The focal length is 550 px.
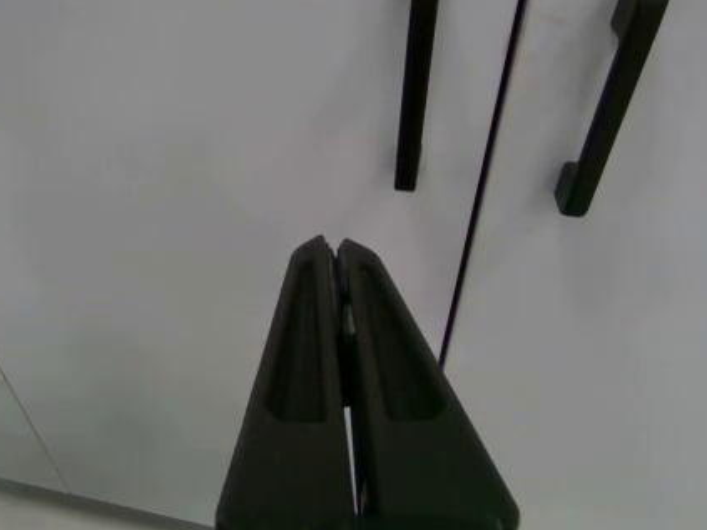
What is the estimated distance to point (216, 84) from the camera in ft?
0.860

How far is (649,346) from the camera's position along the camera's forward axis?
0.325m

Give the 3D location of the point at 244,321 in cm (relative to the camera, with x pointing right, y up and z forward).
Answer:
(-7.6, -4.0, 37.1)

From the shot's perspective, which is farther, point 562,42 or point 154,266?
point 154,266

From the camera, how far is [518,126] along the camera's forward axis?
0.255m

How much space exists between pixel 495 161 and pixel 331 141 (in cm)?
8.0

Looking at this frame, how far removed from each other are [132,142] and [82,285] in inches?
5.27

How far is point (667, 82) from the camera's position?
0.769ft

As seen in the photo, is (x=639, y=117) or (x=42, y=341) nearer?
(x=639, y=117)

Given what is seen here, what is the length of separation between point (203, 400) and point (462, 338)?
224 millimetres

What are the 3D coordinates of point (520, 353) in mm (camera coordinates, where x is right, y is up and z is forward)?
(101, -54, 343)

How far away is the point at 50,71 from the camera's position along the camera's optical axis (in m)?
0.267

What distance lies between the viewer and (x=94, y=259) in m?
0.350

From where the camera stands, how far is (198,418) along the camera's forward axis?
458mm

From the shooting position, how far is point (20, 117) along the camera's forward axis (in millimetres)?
287

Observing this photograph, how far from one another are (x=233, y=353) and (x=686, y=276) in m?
0.284

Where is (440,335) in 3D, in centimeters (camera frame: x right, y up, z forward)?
(5.3, -4.4, 34.4)

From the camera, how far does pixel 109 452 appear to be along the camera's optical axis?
519mm

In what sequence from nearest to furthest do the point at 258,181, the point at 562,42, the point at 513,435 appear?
the point at 562,42
the point at 258,181
the point at 513,435

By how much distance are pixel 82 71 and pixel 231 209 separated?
0.106 meters

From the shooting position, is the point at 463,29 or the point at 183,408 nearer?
the point at 463,29

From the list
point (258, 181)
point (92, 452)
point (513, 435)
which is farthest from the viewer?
point (92, 452)

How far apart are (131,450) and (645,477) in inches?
17.19
